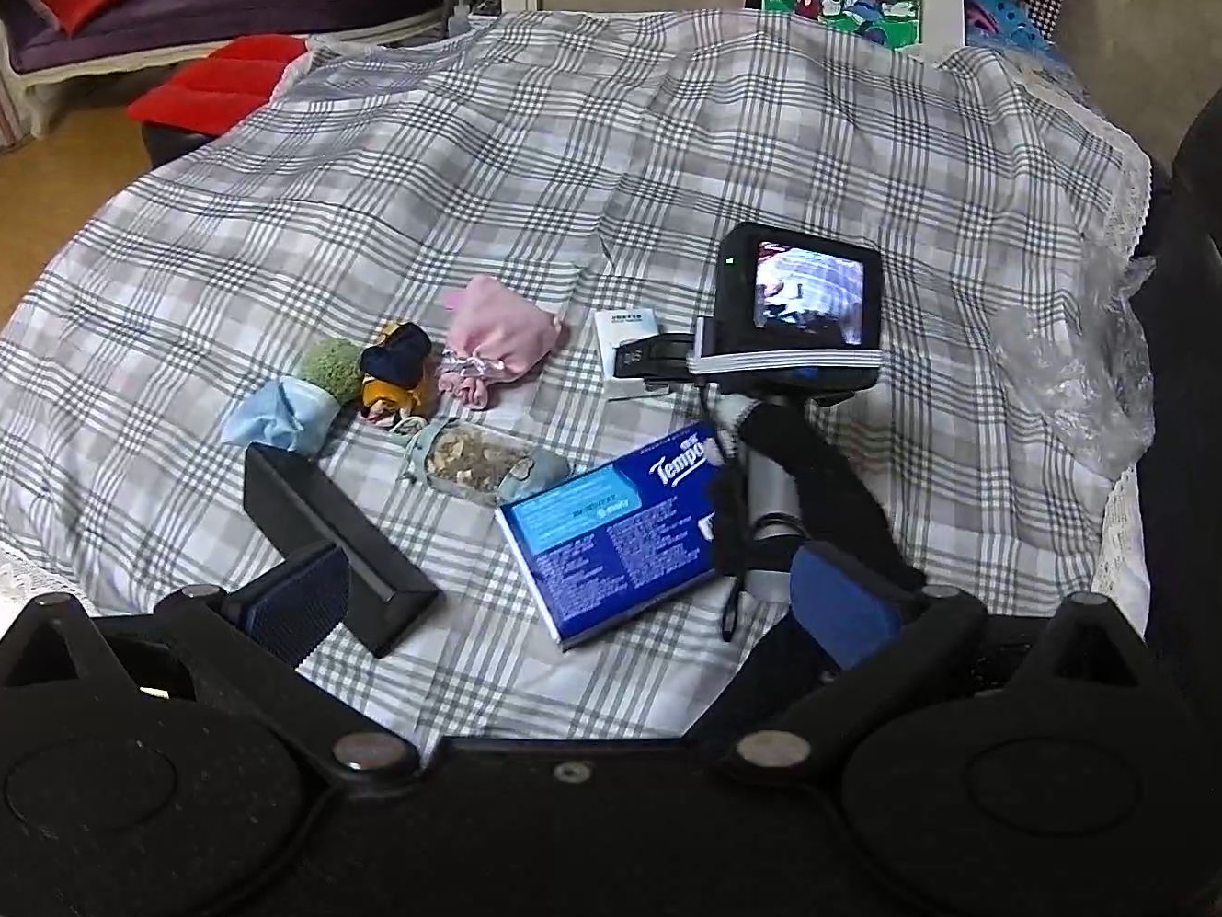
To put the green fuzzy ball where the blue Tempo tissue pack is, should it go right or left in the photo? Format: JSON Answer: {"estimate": "right"}
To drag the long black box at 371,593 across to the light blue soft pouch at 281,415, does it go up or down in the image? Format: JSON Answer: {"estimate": "up"}
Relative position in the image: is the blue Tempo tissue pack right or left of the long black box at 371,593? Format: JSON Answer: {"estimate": "right"}
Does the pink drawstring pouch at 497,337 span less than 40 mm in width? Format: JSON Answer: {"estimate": false}
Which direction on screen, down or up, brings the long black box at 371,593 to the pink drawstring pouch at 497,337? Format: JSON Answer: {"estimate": "up"}
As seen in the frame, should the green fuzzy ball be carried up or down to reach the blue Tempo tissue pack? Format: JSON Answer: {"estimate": "down"}
